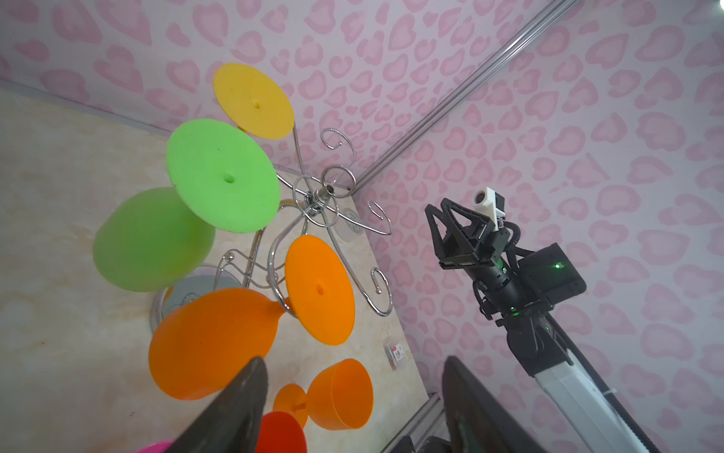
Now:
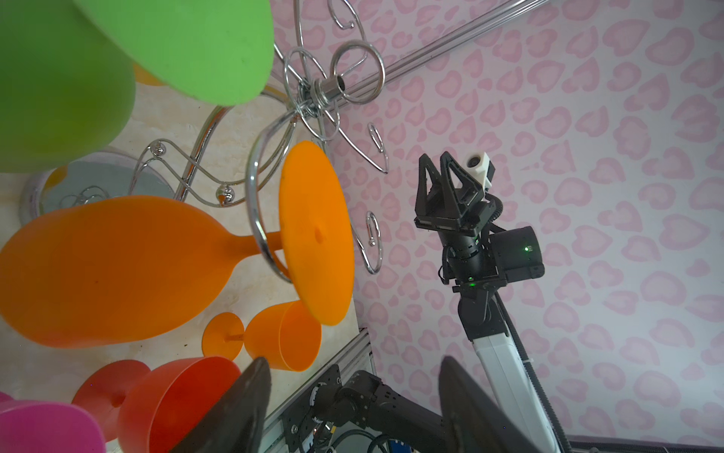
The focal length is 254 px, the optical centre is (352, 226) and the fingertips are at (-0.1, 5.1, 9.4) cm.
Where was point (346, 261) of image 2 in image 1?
[346, 304]
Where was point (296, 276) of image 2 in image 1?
[303, 320]
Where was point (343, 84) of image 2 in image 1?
[332, 188]
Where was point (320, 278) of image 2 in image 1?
[323, 318]
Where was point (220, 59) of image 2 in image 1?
[250, 210]
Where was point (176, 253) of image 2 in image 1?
[238, 318]
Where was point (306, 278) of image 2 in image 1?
[310, 320]
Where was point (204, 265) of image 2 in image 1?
[256, 326]
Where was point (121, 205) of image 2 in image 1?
[205, 299]
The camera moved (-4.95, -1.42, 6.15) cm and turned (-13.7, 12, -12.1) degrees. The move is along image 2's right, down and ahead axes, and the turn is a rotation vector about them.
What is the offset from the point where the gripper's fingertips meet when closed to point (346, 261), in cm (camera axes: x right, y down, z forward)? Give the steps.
Same point in image 1: (346, 304)
Lens distortion: small
Without the rotation = (346, 304) rotated by (13.7, -12, 12.1) degrees = (283, 234)
Shift in x = 283 - 346 = -63 px
Pixels from centre = 283 - 352 = -69 px
Depth = (focal length * move right - pixels from centre * move ahead) / shift = (254 * (-4.95) - (-69) * 6.15) / (-63) = (-1257.3 - (-424.35)) / (-63) = -832.95 / (-63) = 13.2 cm
Right of the camera = (x - centre x) * depth / focal length = (346 - 352) * 13.2 / 254 = -0.3 cm
Down from the camera = (y - centre y) * depth / focal length = (261 - 226) * 13.2 / 254 = 1.8 cm
Offset = (right, down, depth) - fingertips = (-0.3, 1.8, 13.2) - (-0.1, 5.1, 9.4) = (-0.2, -3.3, 3.8) cm
Between the fingers? no
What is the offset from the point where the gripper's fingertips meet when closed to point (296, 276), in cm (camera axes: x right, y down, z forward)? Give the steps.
Same point in image 1: (303, 320)
Lens distortion: small
Without the rotation = (303, 320) rotated by (13.7, -12, 12.1) degrees = (236, 242)
Shift in x = 236 - 296 = -60 px
Pixels from centre = 236 - 352 = -116 px
Depth = (focal length * move right - pixels from centre * move ahead) / shift = (254 * (-4.95) - (-116) * 6.15) / (-60) = (-1257.3 - (-713.4)) / (-60) = -543.9 / (-60) = 9.1 cm
Right of the camera = (x - centre x) * depth / focal length = (296 - 352) * 9.1 / 254 = -2.0 cm
Down from the camera = (y - centre y) * depth / focal length = (276 - 226) * 9.1 / 254 = 1.8 cm
Offset = (right, down, depth) - fingertips = (-2.0, 1.8, 9.1) - (-0.1, 5.1, 9.4) = (-1.9, -3.3, -0.3) cm
Between the fingers? no
